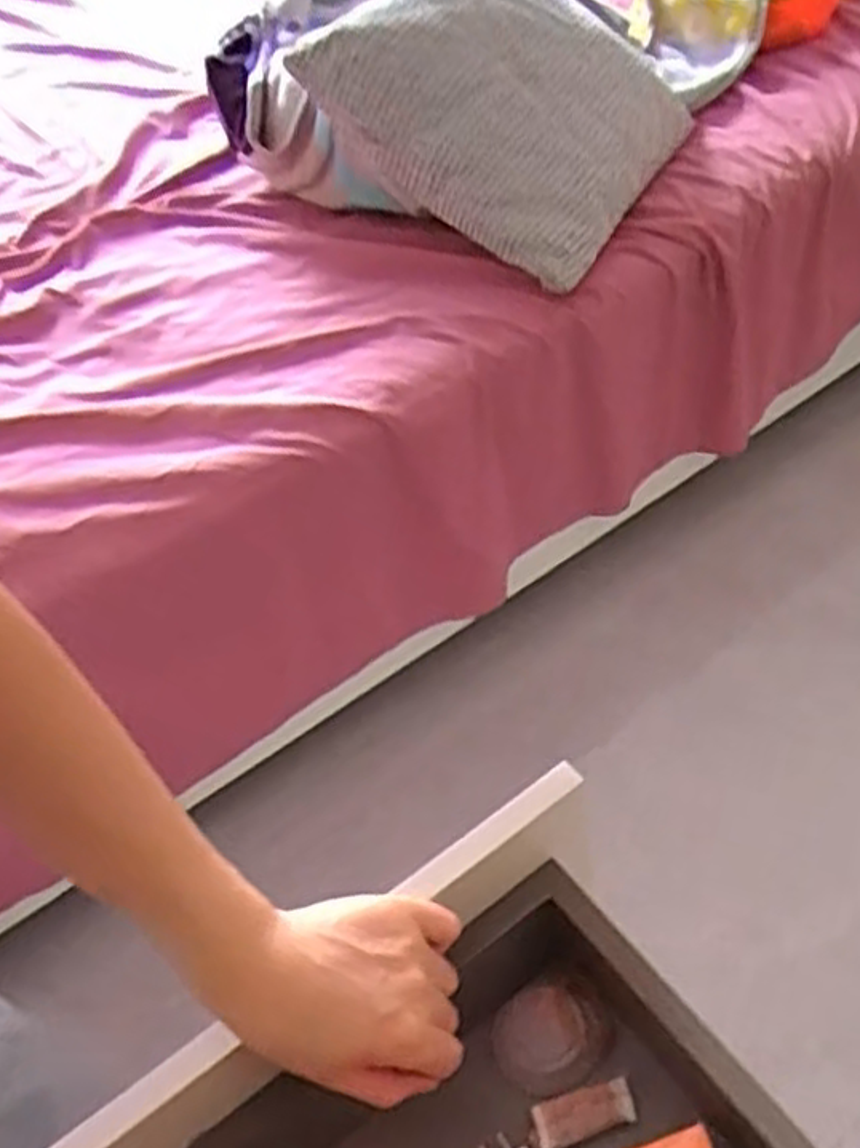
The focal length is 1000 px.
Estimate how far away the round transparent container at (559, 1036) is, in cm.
60.3
